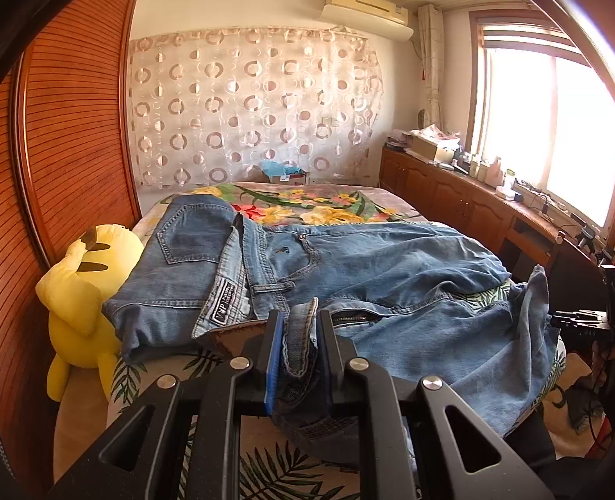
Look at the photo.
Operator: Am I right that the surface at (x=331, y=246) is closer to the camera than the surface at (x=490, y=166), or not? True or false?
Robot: true
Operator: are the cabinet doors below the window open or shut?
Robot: the cabinet doors are shut.
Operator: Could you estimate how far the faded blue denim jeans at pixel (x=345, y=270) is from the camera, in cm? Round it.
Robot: 34 cm
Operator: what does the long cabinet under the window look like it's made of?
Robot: reddish-brown wood
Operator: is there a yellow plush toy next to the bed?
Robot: yes, on the left
